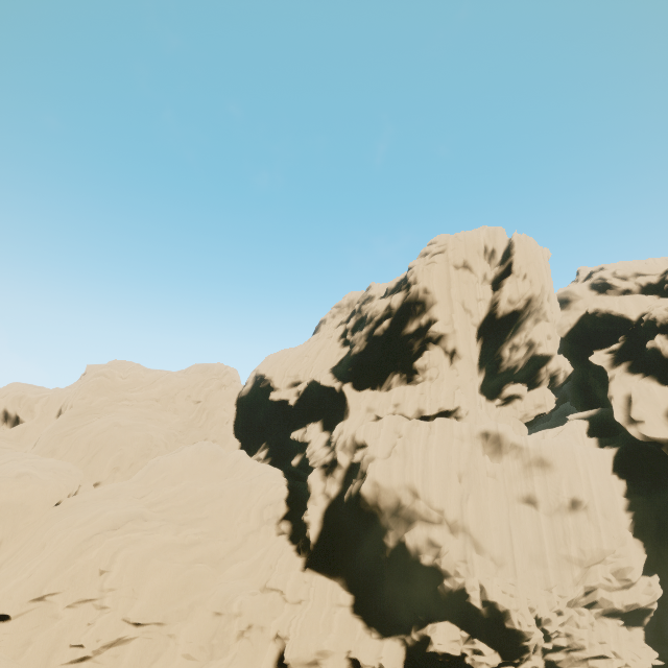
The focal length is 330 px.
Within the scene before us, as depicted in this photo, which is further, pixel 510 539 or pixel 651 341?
pixel 651 341

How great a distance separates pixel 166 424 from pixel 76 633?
959 inches

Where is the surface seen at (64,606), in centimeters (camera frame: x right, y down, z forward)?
(-1578, 1596, 1953)

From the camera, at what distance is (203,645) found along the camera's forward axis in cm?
2116

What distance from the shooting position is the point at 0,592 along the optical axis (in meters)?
18.9

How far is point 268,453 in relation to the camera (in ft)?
136

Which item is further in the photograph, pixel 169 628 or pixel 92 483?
pixel 92 483

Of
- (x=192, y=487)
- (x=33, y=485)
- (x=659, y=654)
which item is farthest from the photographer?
(x=192, y=487)

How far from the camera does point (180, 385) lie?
4841 cm

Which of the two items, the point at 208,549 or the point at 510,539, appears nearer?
the point at 510,539

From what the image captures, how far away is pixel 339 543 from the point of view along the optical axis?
2542 cm

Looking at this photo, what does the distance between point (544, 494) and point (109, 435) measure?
128 feet

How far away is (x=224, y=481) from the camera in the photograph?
3278 cm

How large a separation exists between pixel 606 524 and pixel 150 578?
29.6 metres

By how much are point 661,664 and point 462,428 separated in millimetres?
15216

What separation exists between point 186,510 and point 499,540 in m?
24.0

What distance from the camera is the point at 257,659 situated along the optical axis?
21891 mm

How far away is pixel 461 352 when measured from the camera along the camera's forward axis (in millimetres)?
30984

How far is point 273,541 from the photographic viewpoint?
28828 millimetres

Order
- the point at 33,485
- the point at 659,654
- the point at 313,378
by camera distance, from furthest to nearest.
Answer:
the point at 313,378
the point at 33,485
the point at 659,654

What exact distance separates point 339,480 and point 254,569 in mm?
9512

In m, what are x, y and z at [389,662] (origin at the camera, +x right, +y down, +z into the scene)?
(3.44, 20.19, 20.55)

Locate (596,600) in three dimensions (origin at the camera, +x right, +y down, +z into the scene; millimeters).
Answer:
(15645, 15894, 19906)
